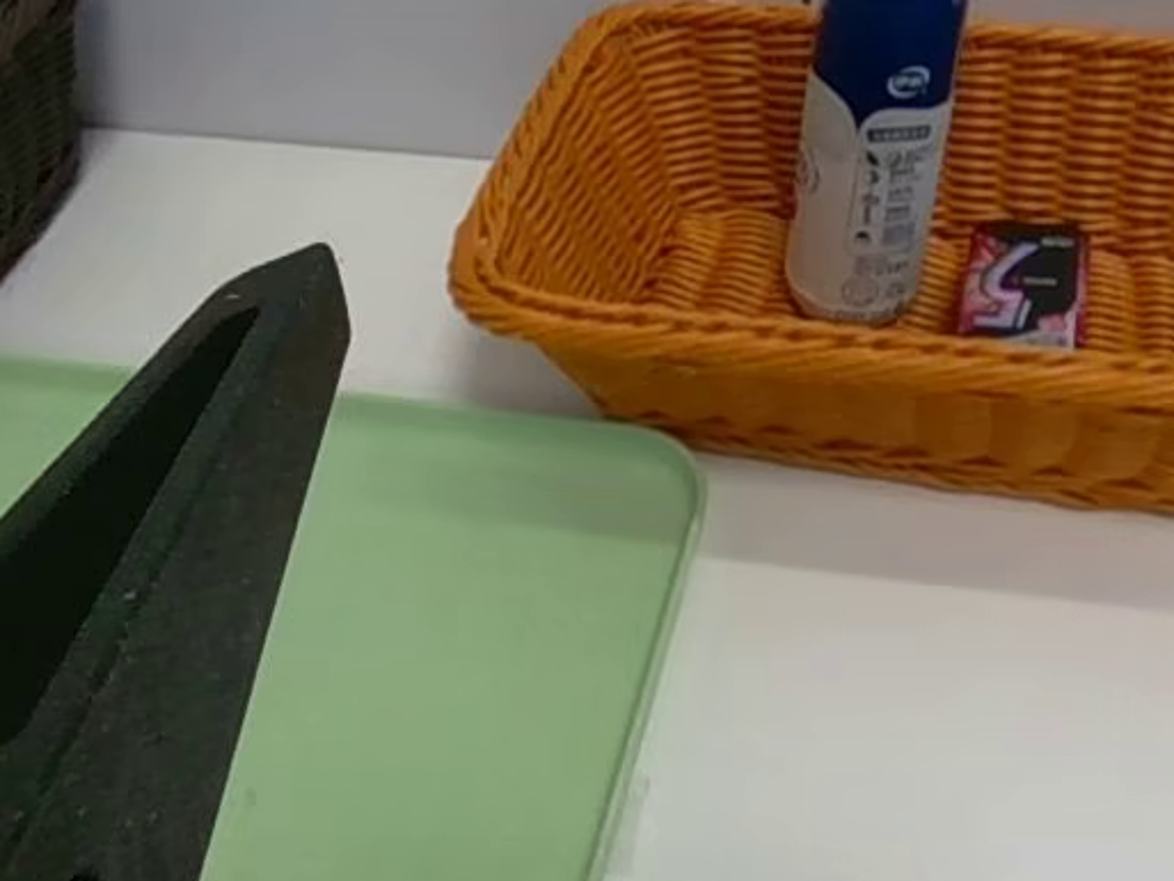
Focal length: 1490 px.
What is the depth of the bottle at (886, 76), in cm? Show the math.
Physical size ≈ 4.6 cm
Opposite edges: (812, 67), (951, 84)
Size in the image = √((951 - 812)² + (84 - 67)²) = 140 px
Depth = focal length · physical size / size in the image = 1490 · 4.6 / 140 = 49.0 cm
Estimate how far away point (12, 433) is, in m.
0.536
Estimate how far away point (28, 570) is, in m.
0.091
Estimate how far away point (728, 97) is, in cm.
60.0
